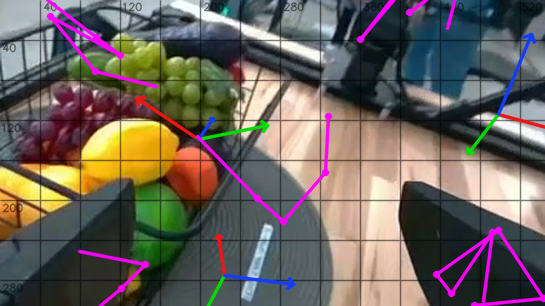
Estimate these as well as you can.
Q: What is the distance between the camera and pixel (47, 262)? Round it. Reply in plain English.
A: I'd estimate 7 centimetres.
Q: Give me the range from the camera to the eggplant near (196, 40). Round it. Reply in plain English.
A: I'd say 43 centimetres.
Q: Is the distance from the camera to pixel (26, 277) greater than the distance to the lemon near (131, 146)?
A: No.
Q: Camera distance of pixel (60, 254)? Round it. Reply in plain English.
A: Roughly 7 centimetres.
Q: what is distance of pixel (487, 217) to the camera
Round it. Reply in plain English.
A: The depth is 9 centimetres.
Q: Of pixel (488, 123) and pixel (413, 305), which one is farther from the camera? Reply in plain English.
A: Pixel (488, 123).
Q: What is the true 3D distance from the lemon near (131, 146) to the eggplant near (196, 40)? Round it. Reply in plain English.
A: I get 16 centimetres.
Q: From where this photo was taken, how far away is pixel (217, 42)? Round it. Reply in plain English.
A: Maybe 43 centimetres.
